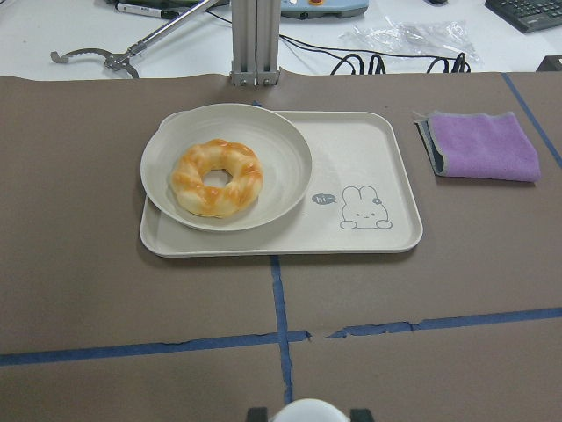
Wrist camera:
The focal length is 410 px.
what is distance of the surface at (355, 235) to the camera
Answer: 455 mm
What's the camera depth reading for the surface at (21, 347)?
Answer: 366 mm
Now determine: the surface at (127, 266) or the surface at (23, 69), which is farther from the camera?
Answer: the surface at (23, 69)
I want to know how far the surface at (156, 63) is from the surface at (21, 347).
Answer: 595 mm
